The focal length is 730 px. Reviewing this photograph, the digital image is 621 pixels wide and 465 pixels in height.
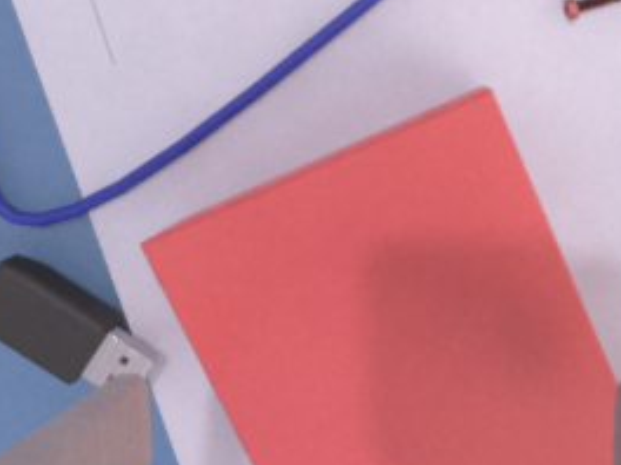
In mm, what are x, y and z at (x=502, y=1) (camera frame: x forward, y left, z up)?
(146, -40, 49)

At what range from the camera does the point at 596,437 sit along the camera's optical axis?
0.135 metres

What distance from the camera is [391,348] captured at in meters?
0.138

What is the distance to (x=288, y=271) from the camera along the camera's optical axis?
0.138 m

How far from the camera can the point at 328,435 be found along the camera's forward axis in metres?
0.144

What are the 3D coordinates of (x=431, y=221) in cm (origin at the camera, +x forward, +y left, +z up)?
(13.2, -2.2, 0.2)

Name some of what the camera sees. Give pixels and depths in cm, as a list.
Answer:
- plug (57,325): 16.7 cm
- box (401,351): 13.8 cm

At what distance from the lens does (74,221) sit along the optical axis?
6.82 inches

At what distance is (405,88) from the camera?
6.05 inches

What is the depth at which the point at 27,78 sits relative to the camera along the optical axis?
16.8 cm

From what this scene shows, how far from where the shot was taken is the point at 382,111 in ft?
0.510
